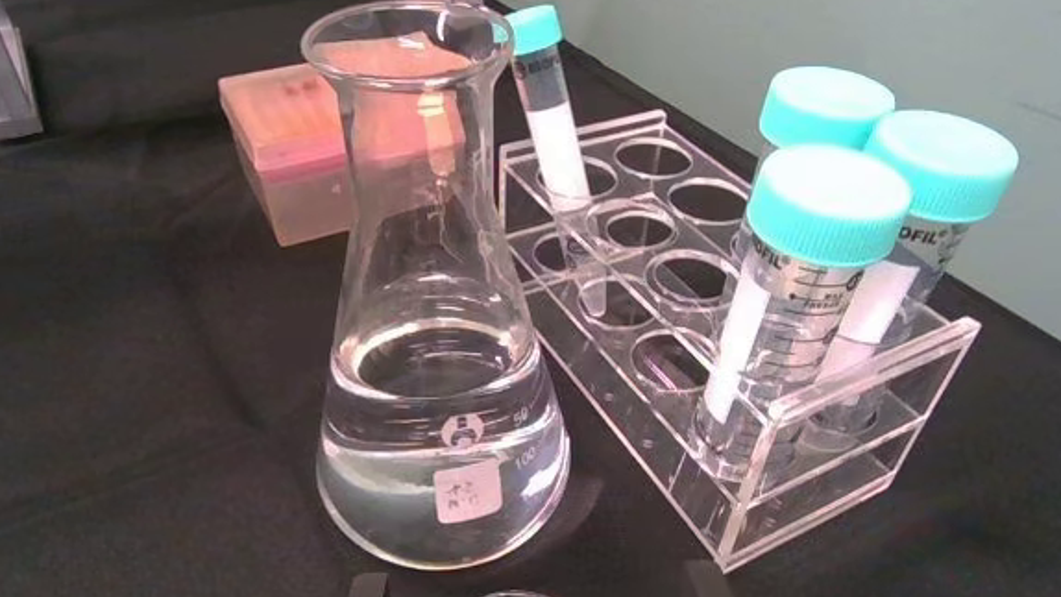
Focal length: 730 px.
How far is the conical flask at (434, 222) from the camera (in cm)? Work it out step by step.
True size ≈ 15.8 cm
Endpoints: (426, 3), (447, 568)
Apparent size = √((447 - 426)² + (568 - 3)²) = 565 px
Depth = focal length × true size / apparent size = 730 × 15.8 / 565 = 20.4 cm
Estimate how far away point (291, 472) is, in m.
0.26
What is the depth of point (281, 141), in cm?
33.1
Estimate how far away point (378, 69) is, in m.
0.15
